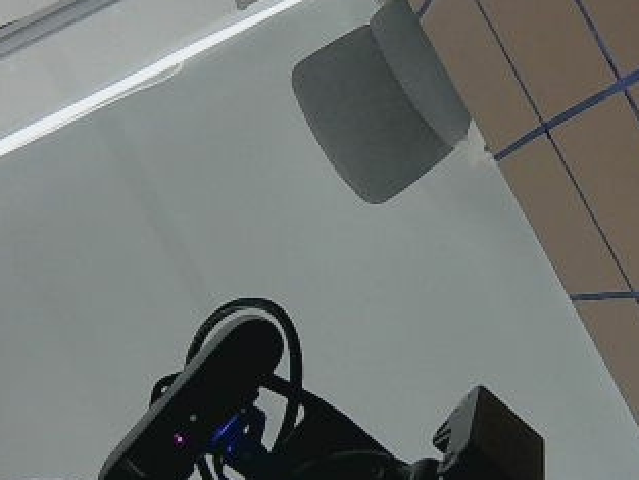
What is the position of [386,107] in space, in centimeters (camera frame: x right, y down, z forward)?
(16.2, -31.9, 229.0)

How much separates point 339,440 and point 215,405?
49 mm

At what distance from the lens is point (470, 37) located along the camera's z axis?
1.258 m

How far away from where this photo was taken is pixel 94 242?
2.550 meters

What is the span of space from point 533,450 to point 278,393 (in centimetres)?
11.9

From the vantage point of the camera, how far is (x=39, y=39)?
4.567 ft

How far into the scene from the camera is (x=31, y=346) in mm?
2534

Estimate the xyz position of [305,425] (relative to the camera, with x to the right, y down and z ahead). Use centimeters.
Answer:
(-0.5, 6.6, 33.7)

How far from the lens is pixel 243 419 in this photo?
351mm

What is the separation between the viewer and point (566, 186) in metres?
1.213

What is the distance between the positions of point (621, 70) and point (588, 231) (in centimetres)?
32.7

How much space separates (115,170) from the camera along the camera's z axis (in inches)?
100.73

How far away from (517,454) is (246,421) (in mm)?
127

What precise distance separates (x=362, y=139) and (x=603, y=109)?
1.302m

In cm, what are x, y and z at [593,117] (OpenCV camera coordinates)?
(30.3, -13.6, 104.3)

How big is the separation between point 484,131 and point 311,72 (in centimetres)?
99.6

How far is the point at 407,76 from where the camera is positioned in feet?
7.293

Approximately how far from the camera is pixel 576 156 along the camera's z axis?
113.2cm
